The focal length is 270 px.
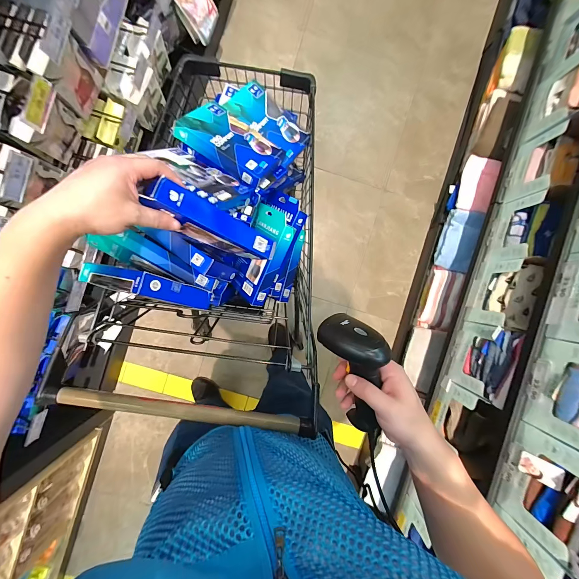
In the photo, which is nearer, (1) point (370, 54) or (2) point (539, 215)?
(2) point (539, 215)

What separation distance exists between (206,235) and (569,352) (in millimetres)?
750

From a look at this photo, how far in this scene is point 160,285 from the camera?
409 mm

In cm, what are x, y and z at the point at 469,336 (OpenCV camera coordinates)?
(55.2, 14.4, 83.6)

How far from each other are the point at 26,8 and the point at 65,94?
150mm

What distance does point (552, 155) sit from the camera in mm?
747

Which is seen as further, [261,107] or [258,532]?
[261,107]

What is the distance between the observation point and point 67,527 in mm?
1074

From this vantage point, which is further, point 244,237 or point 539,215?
point 539,215

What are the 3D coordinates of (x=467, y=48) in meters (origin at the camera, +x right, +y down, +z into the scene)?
(0.754, -1.021, 1.159)

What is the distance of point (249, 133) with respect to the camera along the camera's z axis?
57.8cm

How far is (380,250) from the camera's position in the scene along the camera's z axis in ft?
4.146

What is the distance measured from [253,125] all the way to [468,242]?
852 mm

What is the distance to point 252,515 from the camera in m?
0.269

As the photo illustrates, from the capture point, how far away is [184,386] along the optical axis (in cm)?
124.3

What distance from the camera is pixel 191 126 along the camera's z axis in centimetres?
52.4

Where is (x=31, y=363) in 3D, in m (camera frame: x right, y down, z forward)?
(-0.252, 0.073, 0.267)

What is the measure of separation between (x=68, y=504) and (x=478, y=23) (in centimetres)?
252.6

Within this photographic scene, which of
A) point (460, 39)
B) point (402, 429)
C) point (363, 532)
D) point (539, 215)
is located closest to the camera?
point (363, 532)

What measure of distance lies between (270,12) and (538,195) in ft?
4.119

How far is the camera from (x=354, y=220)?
1.238 m

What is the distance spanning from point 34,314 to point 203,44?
46.67 inches

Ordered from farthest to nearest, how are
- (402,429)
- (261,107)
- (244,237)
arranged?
(261,107) > (244,237) > (402,429)
